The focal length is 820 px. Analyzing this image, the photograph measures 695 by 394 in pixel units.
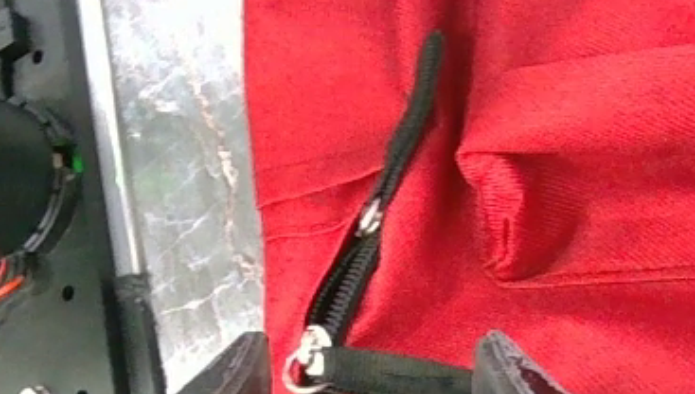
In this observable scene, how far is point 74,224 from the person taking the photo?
1.031 feet

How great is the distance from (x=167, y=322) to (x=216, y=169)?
2.33 inches

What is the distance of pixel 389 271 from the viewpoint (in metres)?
0.20

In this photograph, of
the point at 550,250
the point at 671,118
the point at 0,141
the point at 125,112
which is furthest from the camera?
the point at 125,112

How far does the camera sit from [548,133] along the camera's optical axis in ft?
0.57

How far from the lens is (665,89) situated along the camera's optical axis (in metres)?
0.16

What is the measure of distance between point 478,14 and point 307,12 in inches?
2.25

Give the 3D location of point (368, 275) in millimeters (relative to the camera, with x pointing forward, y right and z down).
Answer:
(194, 5, 19)

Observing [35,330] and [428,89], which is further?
[35,330]

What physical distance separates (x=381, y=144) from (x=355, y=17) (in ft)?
0.13

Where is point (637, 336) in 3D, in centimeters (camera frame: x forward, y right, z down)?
(17.6, 6.4, 3.1)

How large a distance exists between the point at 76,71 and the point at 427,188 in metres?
0.19

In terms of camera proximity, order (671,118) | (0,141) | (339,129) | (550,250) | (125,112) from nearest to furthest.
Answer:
(671,118)
(550,250)
(339,129)
(0,141)
(125,112)

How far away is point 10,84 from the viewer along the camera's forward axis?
0.35m

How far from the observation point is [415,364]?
179mm

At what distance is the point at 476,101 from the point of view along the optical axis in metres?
0.19

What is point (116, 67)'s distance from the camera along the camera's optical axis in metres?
0.34

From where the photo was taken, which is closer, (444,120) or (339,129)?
(444,120)

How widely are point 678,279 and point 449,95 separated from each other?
71 mm

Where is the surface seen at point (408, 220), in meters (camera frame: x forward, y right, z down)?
(0.198, 0.015, 0.006)

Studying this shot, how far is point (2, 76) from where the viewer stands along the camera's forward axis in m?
0.35

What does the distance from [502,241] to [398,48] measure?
2.61 inches

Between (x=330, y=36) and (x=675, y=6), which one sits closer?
(x=675, y=6)
